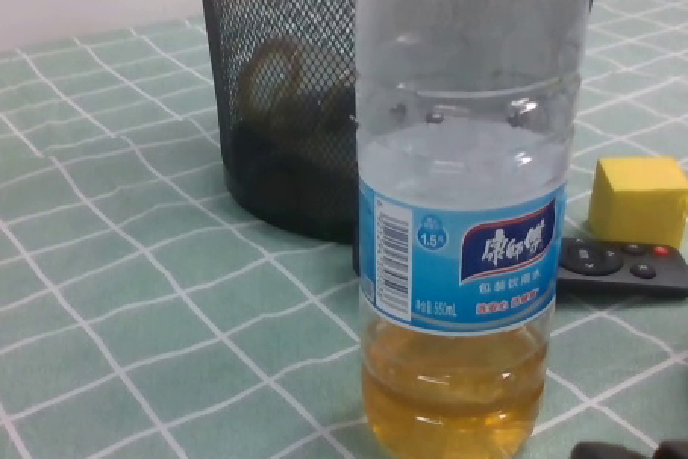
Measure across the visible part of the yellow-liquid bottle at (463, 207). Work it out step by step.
True size ≈ 6.0 cm
Edges: (359, 207), (564, 207)
Apparent size = 564 − 359 = 205 px
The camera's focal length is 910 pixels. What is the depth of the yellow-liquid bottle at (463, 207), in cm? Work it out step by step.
Distance = focal length × true size / apparent size = 910 × 6.0 / 205 = 26.6 cm
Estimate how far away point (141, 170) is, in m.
0.53
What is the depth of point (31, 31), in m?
0.73
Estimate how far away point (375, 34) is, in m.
0.25
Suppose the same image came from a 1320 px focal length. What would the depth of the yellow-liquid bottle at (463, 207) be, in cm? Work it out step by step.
Distance = focal length × true size / apparent size = 1320 × 6.0 / 205 = 38.6 cm
